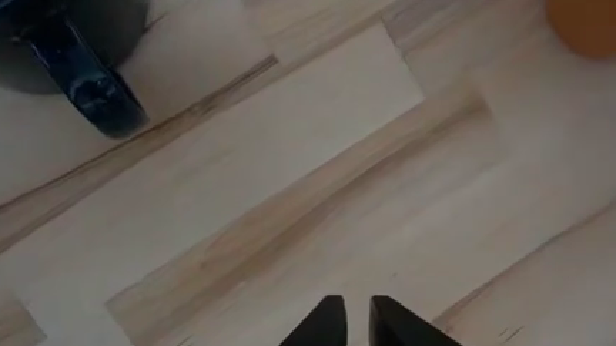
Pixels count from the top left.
Q: Is the tool center point of the end effector to the left of the black mug? Return a boolean.
A: False
Q: quick check: the handle to the left of gripper? Return a boolean.
A: True
Q: Suppose the gripper extends 13 centimetres forward. Do the fingertips end up beyond the point level with the handle? Return a boolean.
A: True
